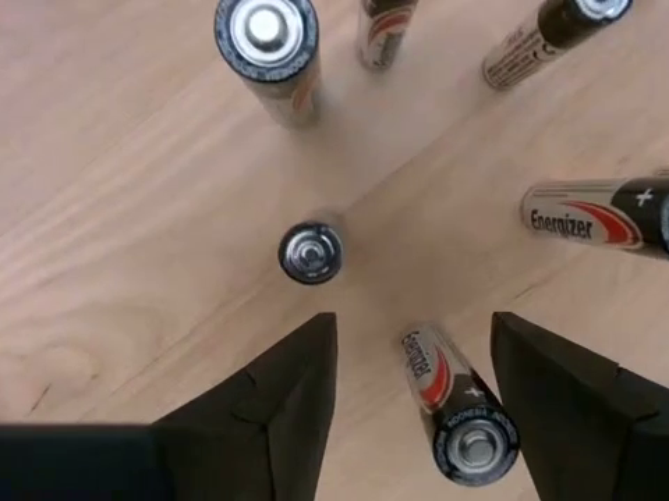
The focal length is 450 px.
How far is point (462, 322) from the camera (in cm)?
11.8
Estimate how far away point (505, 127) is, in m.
0.111
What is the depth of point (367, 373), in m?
0.118
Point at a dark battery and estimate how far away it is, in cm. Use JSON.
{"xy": [666, 217], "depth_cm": 6.7}
